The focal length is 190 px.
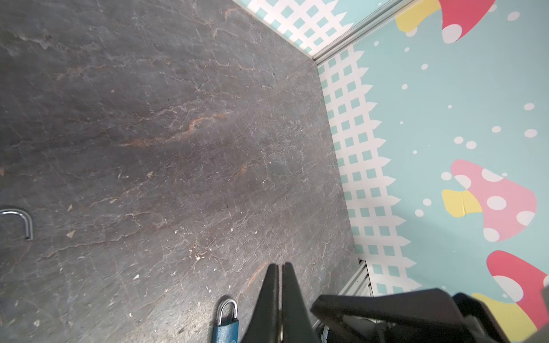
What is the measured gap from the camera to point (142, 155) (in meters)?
0.25

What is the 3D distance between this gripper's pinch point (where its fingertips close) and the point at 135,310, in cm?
22.1

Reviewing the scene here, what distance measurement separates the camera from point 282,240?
0.40m

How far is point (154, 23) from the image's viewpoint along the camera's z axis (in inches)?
11.62

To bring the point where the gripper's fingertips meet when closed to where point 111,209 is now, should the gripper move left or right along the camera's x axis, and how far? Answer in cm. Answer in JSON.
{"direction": "left", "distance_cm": 18.7}

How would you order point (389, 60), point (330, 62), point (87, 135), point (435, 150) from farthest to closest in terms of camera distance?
point (330, 62) > point (389, 60) > point (435, 150) > point (87, 135)

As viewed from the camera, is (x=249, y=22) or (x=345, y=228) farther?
(x=345, y=228)

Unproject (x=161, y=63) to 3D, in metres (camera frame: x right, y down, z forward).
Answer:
(-0.177, -0.145, 0.291)

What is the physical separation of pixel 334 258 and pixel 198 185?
0.43 m

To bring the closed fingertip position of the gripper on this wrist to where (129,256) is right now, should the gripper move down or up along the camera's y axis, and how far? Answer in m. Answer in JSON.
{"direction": "down", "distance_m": 0.046}

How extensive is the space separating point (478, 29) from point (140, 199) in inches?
31.63

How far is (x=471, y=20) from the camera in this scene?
19.23 inches

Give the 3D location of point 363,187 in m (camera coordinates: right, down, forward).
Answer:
(0.301, 0.070, 0.675)

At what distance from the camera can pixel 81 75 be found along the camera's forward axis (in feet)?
0.72

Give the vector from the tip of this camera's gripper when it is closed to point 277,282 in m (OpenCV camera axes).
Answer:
(0.001, -0.005, -0.013)

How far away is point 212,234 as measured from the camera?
293mm

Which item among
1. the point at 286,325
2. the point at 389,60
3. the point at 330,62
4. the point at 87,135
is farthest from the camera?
the point at 330,62

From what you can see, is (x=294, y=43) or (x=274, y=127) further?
(x=294, y=43)

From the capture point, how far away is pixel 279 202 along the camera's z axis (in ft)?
1.37

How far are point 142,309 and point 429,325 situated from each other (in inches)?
10.67

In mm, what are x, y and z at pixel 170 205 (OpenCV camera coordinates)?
(-146, 50, 260)

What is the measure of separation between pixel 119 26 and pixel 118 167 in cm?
18.3

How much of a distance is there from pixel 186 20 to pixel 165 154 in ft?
0.78

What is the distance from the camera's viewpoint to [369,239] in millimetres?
664

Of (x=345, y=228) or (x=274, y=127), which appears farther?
(x=345, y=228)

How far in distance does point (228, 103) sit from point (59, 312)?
1.071ft

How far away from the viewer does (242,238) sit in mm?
332
